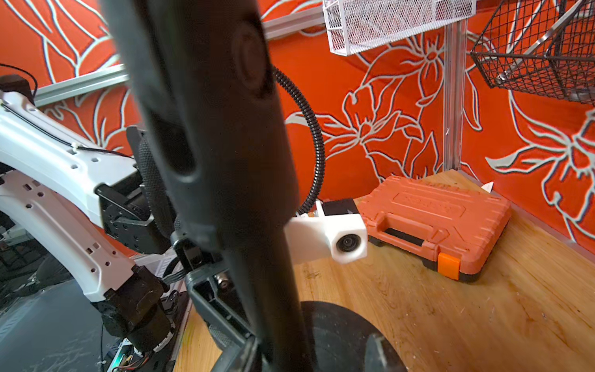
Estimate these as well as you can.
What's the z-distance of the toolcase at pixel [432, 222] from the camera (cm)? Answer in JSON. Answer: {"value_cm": 48.9}
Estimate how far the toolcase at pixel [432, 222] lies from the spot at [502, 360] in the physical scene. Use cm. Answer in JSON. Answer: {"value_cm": 22.5}
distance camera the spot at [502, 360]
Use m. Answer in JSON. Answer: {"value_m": 0.319}
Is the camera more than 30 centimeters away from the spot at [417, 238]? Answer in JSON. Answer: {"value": true}
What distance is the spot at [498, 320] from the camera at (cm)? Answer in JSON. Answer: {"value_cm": 35.9}
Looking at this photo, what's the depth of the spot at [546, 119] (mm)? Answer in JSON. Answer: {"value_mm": 460}
